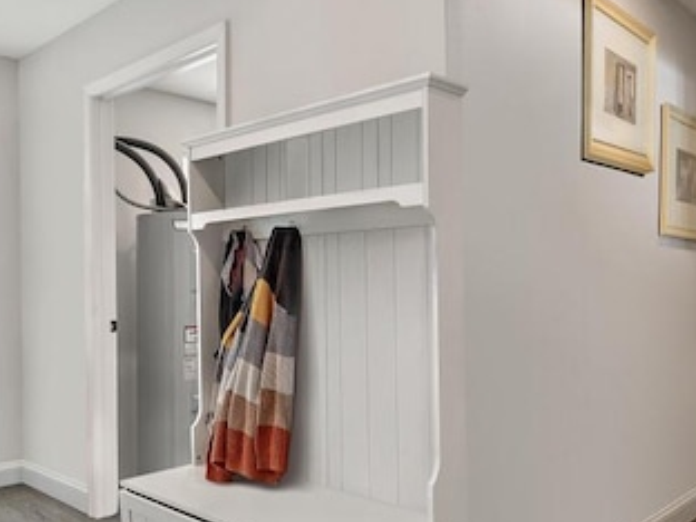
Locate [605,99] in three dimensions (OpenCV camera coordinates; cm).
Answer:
(90, -59, 284)

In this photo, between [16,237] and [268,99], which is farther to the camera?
[16,237]

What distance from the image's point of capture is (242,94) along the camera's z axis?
99.5 inches

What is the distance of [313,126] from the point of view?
2.00 m

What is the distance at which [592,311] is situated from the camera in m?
2.75

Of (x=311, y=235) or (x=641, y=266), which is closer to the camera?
(x=311, y=235)

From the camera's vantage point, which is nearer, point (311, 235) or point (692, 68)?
point (311, 235)

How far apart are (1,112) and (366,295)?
2.67m

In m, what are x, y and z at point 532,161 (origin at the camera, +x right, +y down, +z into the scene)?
(0.55, -0.31, 2.40)

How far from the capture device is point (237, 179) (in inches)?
97.4

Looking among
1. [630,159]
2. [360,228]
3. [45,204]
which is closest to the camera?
[360,228]

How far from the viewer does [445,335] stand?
189 cm

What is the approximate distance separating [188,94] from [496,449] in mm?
3266

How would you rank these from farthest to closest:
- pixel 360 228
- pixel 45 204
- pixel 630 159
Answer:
pixel 45 204 → pixel 630 159 → pixel 360 228

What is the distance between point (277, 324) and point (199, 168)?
2.04 ft

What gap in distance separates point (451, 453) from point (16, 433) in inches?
109

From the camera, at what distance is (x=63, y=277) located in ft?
11.3

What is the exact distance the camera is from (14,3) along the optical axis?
10.0 ft

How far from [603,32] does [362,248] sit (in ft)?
4.40

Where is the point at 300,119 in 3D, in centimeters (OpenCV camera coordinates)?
(-14, -40, 202)

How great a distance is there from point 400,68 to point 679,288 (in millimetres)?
2045

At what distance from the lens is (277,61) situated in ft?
7.93

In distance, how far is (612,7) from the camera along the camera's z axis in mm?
2898
